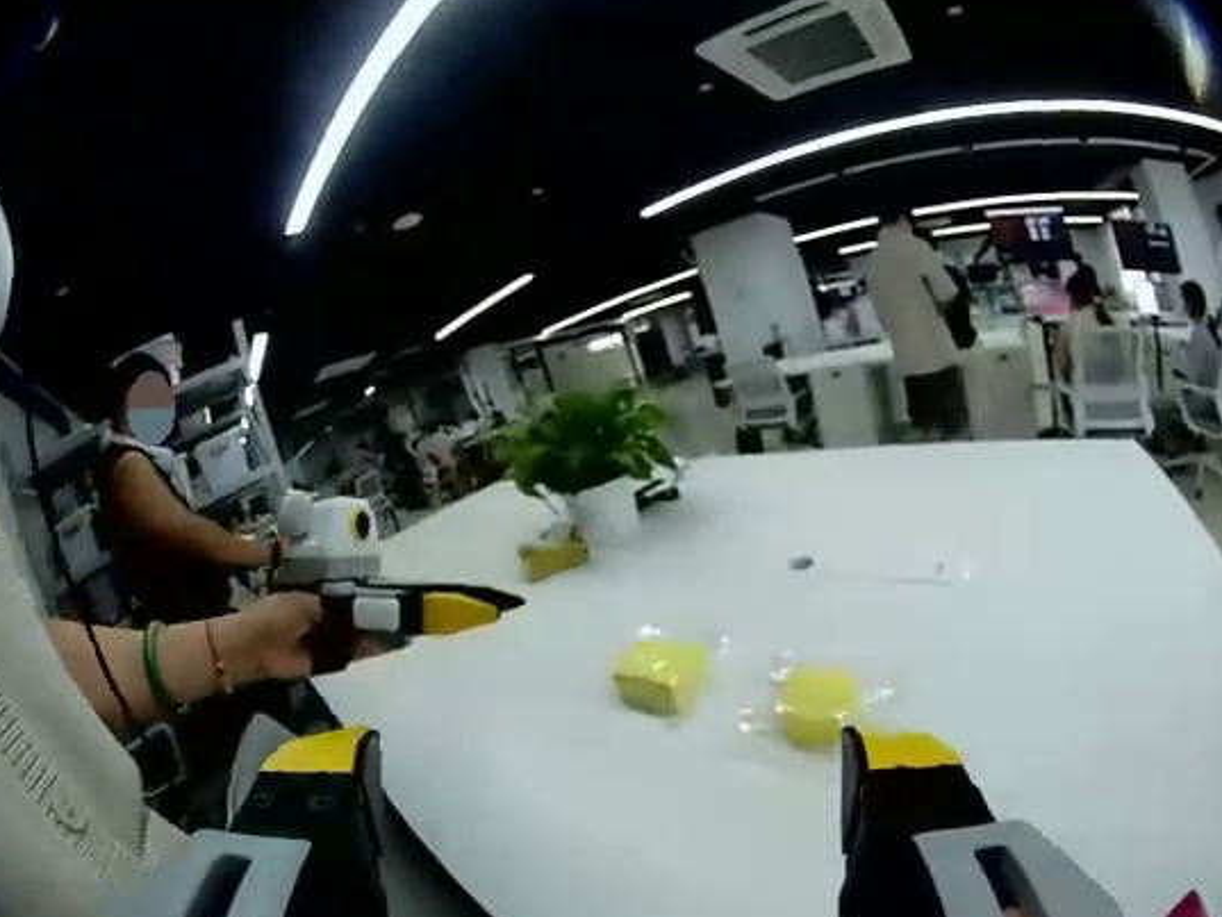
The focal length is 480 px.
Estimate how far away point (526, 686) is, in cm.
60.5
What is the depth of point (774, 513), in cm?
89.4
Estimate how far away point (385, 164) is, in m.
2.18
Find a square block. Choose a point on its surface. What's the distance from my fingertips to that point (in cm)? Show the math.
Where the fingertips would meet: at (649, 720), depth ≈ 12.8 cm
Square block: at (661, 674), depth ≈ 48.2 cm
Ahead = object depth − fingertip depth = 48.2 − 12.8 = 35.4 cm
Right of the fingertips ≈ 4.2 cm
Down from the fingertips ≈ 10.2 cm
Distance = √(ahead² + right² + down²) = √(35.4² + 4.2² + 10.2²) = 37.1 cm
